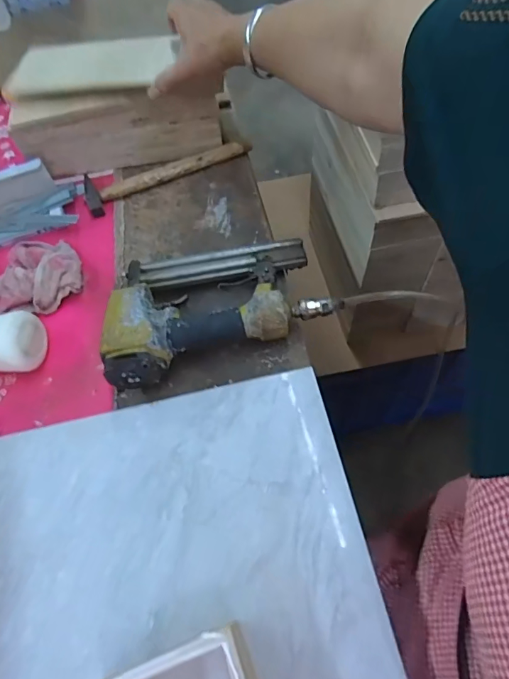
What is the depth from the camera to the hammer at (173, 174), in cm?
63.5
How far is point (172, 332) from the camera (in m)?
0.462
